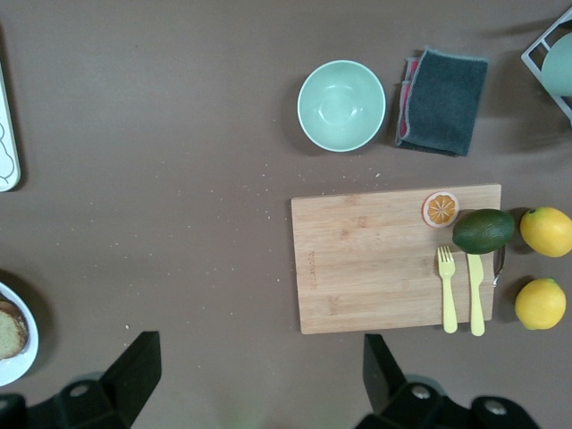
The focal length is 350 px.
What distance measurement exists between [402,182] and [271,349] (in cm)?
36.9

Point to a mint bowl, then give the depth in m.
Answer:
(341, 105), 0.507 m

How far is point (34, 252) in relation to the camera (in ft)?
1.902

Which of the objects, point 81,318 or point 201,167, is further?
point 81,318

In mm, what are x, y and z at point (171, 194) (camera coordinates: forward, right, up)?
(556, -188, 35)

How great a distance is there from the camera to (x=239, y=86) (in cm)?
51.7

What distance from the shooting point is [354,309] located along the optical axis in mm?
586

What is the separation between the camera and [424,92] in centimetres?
49.8

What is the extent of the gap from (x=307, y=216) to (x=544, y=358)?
0.513 m

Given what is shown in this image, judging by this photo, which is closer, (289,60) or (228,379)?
(289,60)

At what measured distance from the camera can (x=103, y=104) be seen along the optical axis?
52.3 centimetres

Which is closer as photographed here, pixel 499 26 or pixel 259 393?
pixel 499 26

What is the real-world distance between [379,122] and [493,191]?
225mm

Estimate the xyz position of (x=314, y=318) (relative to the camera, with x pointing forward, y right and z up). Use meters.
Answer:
(0.590, 0.044, -0.175)

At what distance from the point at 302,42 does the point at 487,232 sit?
0.383 m

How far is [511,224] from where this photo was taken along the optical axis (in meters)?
0.496

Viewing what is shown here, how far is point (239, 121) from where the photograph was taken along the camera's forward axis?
1.734ft

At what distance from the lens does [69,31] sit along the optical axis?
500mm
